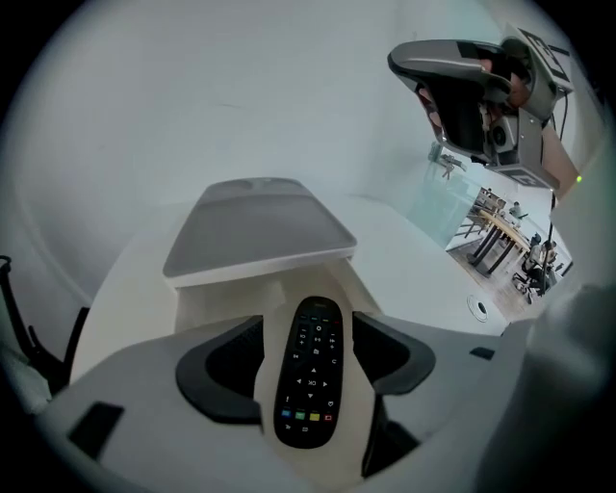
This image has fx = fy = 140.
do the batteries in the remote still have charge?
i can't tell from a photo whether its batteries have any charge.

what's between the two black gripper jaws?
a remote control is between the jaws.

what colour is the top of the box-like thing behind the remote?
grey

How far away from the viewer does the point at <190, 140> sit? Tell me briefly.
Estimated at 26.4 cm.

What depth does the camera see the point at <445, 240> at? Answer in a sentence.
That's 67.4 cm.

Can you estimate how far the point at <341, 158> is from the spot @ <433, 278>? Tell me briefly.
Somewhere around 41.9 cm.

